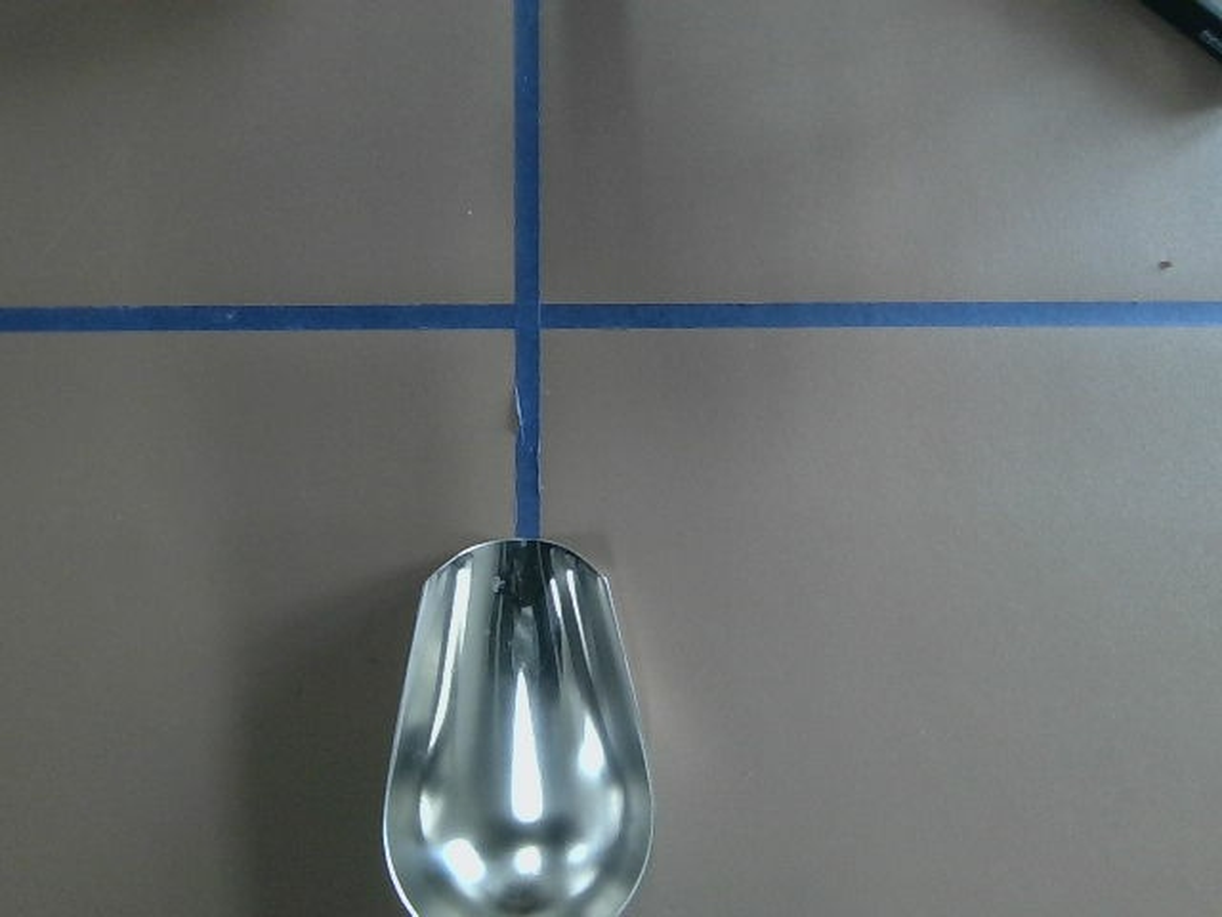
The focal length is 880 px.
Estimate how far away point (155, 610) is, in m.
0.355
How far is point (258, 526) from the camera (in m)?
0.355
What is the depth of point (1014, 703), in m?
0.362
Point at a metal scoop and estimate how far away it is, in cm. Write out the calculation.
Pixel: (520, 797)
Opposite edges: (398, 727), (638, 727)
Size in pixels = 638 − 398 = 240 px
Actual size ≈ 9.0 cm
Depth = focal length × actual size / size in pixels = 880 × 9.0 / 240 = 33.0 cm
